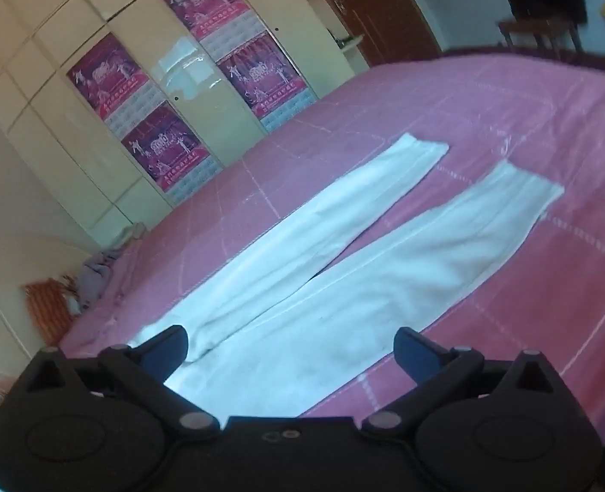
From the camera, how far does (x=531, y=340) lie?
0.217m

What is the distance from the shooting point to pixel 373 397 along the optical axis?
274 millimetres

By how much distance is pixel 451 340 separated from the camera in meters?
0.270

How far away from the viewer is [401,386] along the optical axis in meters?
0.267

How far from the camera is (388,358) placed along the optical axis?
0.298m
